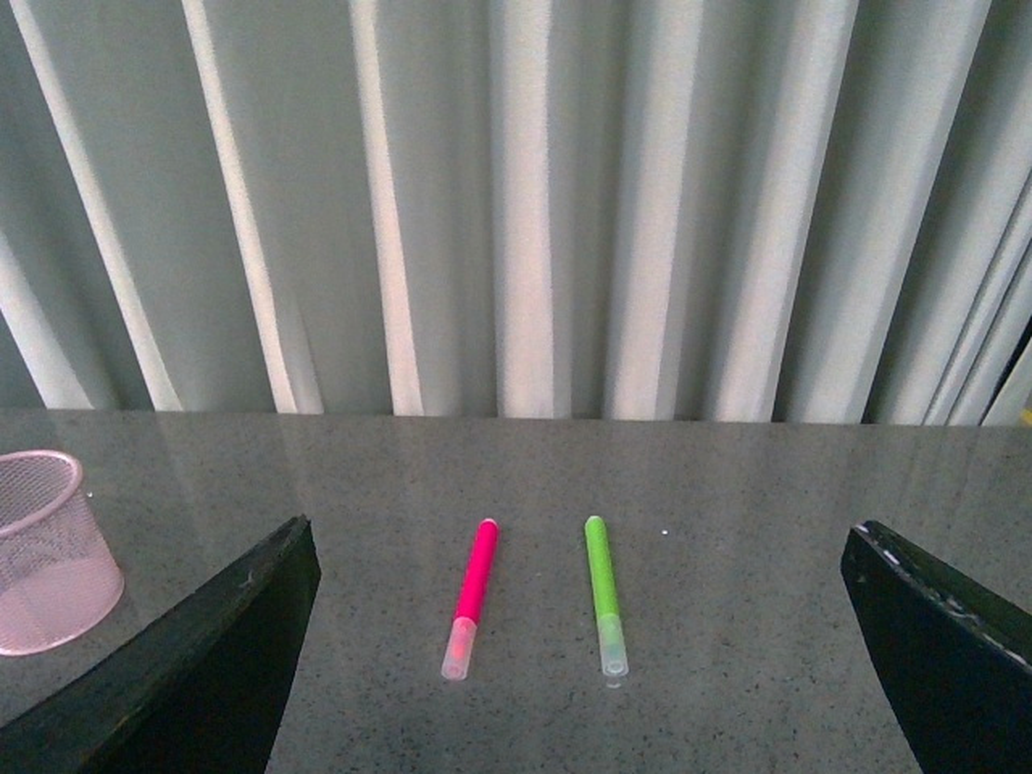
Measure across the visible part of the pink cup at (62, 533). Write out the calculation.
Physical size ≈ 12.2 cm
Edges: (62, 453), (62, 644)
Apparent size = 644 - 453 = 191 px
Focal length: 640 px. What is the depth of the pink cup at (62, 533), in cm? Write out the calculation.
Distance from the camera = focal length * physical size / apparent size = 640 * 12.2 / 191 = 40.9 cm
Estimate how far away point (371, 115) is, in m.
0.507
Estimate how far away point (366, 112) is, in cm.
50.7
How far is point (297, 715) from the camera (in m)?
0.368
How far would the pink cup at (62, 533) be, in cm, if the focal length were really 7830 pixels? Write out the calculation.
Distance from the camera = focal length * physical size / apparent size = 7830 * 12.2 / 191 = 500.1 cm
